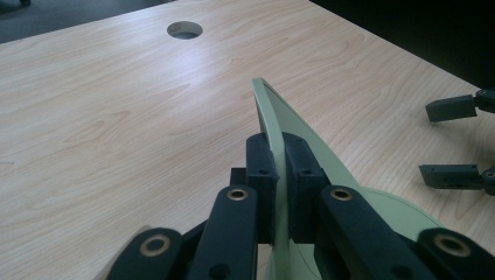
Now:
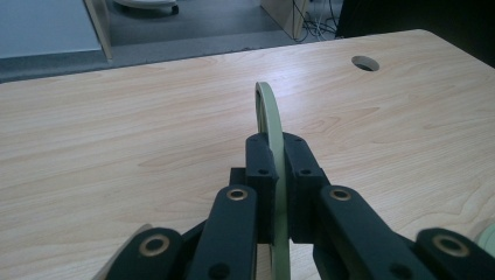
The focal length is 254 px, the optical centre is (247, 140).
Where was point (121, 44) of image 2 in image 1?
out of view
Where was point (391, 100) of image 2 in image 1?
[208, 71]
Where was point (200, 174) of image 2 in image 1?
out of view
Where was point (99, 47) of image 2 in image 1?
out of view
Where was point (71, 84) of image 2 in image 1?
out of view
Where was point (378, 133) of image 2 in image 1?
[180, 120]
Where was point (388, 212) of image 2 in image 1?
hidden
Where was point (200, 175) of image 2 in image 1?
out of view
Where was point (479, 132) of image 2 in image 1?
[306, 88]
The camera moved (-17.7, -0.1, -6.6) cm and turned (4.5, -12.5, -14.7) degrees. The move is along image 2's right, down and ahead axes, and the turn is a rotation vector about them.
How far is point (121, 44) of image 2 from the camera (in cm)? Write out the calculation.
Match in image 1: out of view, so can't triangulate
Depth ≈ 145.8 cm
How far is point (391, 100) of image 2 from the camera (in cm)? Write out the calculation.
Match in image 1: (208, 71)
Lens distortion: small
Corrected for the turn = (208, 71) rotated by (-4.5, 12.5, 14.7) degrees = (279, 92)
Shift in x = 279 - 391 = -112 px
Pixels from centre = 279 - 247 = 32 px
Depth = (focal length · move right - pixels from centre · move ahead) / shift = (254 · (-17.7) - 32 · (-6.6)) / (-112) = (-4495.8 - (-211.2)) / (-112) = -4284.6 / (-112) = 38.3 cm
